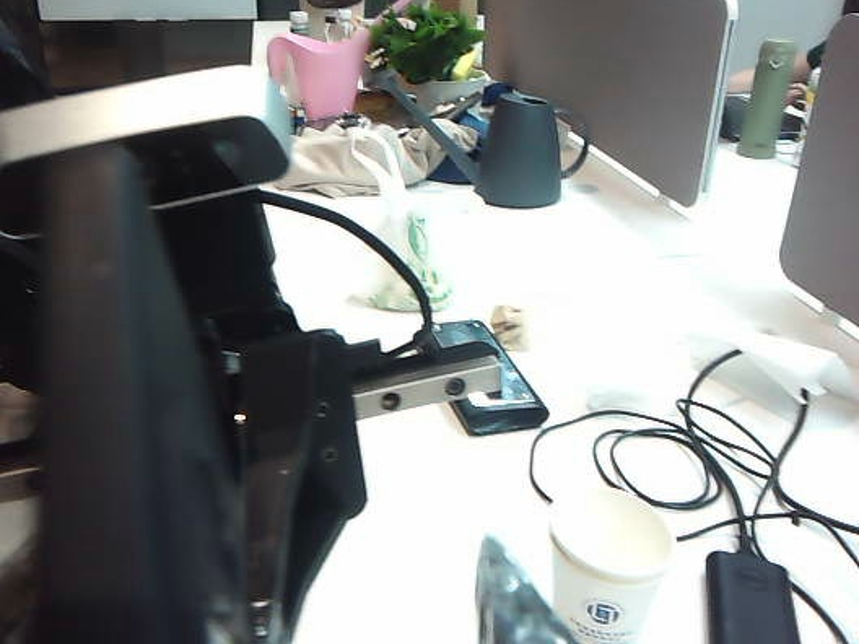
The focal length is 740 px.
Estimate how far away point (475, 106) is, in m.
1.563
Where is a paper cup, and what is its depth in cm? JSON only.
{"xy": [606, 563], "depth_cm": 43.8}
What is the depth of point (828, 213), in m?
0.860
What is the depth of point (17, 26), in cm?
140.3
